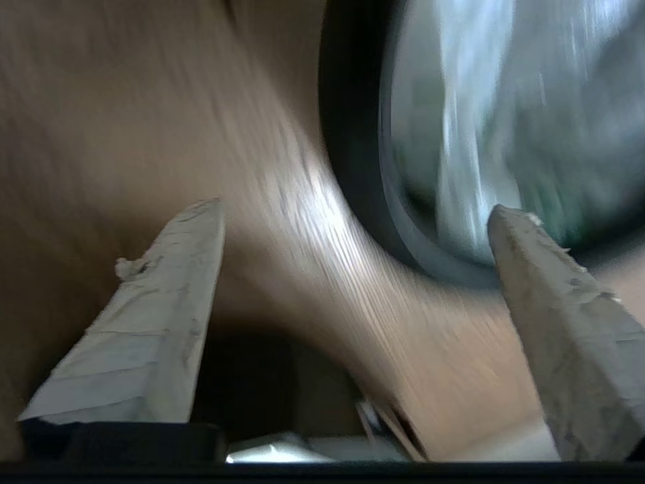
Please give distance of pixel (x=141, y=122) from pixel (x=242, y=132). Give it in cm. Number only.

9.7

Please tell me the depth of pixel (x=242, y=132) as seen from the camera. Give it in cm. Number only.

44.9

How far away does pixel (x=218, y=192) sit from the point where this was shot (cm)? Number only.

47.8

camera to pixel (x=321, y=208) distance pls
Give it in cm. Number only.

52.2

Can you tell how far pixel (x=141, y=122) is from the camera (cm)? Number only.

41.9

